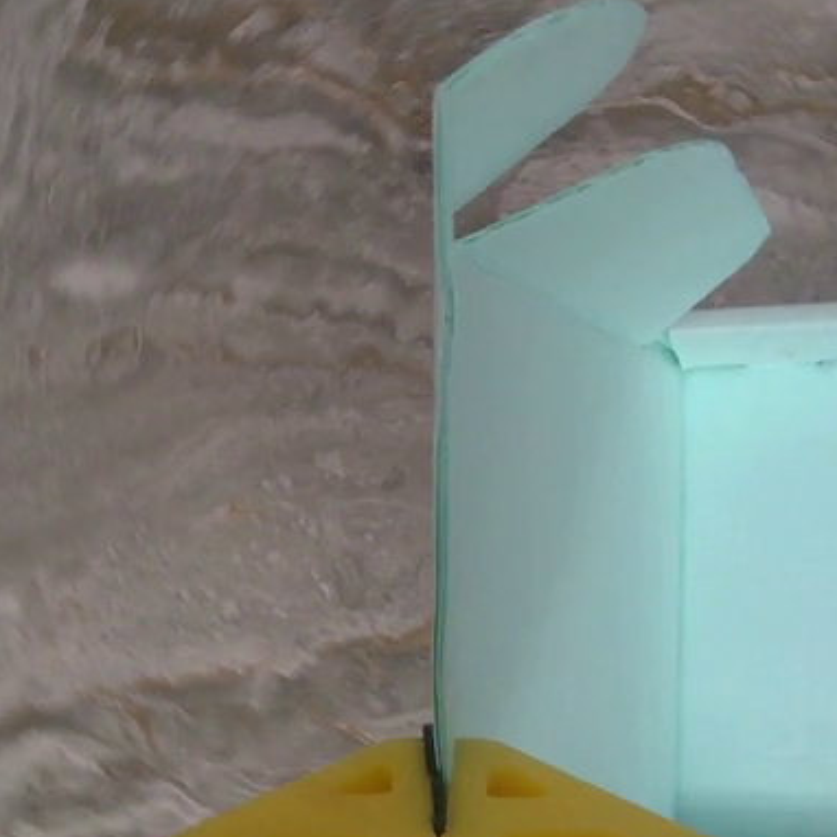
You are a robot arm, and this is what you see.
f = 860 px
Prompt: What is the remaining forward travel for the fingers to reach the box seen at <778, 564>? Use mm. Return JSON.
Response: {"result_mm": 129}

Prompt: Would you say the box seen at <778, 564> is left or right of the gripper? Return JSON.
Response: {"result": "right"}

